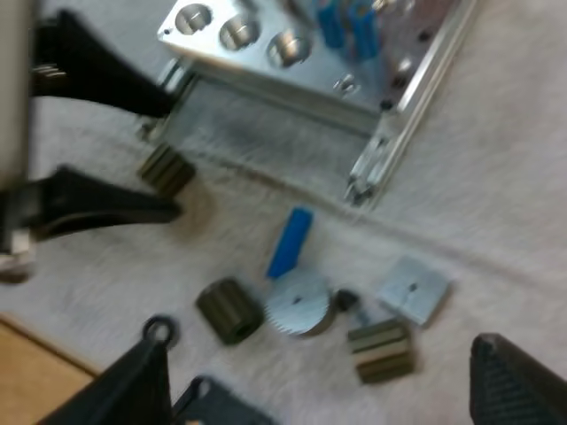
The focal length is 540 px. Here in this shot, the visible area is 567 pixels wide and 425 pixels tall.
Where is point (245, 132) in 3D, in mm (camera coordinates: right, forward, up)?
(-42, 510, 84)

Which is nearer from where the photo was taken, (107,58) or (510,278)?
(107,58)

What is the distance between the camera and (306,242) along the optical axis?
1.497 ft

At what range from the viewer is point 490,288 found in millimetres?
407

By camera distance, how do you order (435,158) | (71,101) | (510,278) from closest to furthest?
(510,278) → (435,158) → (71,101)

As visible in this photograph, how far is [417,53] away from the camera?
0.43 meters

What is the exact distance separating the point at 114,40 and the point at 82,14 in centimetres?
6.4

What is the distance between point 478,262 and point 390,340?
0.10 meters

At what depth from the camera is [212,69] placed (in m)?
0.51

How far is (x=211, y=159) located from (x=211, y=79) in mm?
89

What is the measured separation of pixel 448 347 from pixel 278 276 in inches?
5.51

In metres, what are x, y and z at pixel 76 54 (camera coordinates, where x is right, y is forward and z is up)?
(-0.129, 0.328, 0.101)

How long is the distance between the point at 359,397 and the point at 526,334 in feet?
0.42

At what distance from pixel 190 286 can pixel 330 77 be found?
213 mm

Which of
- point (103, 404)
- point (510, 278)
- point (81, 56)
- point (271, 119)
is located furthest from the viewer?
point (271, 119)

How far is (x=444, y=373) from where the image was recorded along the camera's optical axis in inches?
15.49

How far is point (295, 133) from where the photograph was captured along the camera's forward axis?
1.629 ft

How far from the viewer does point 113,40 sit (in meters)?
0.59

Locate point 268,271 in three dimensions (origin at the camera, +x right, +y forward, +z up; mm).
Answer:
(-17, 442, -41)

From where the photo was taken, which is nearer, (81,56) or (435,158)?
(81,56)

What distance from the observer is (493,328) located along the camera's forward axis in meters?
0.40

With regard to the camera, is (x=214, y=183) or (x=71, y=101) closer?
(x=214, y=183)

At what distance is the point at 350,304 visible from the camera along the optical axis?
417 millimetres
